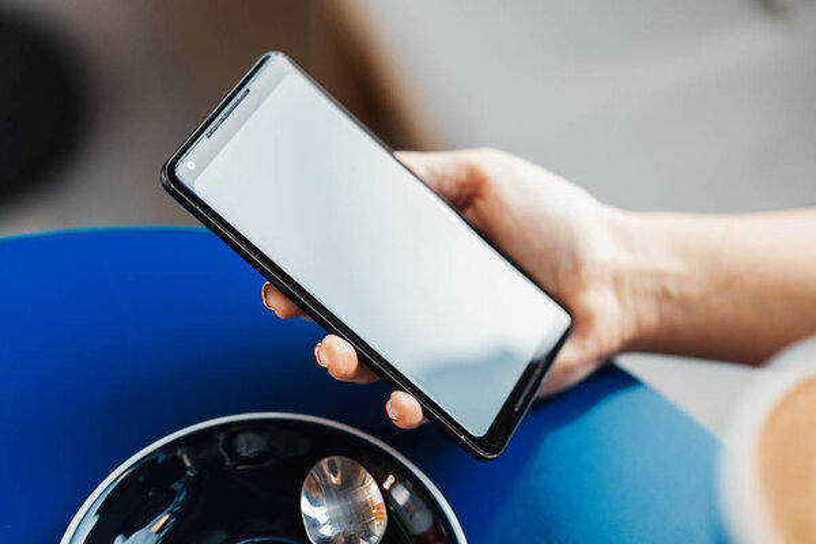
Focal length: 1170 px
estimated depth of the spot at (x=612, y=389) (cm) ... 41.1
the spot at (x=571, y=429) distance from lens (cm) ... 39.3
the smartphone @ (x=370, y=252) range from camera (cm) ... 39.4
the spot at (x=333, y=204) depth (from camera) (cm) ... 39.2
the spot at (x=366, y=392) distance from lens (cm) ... 39.6
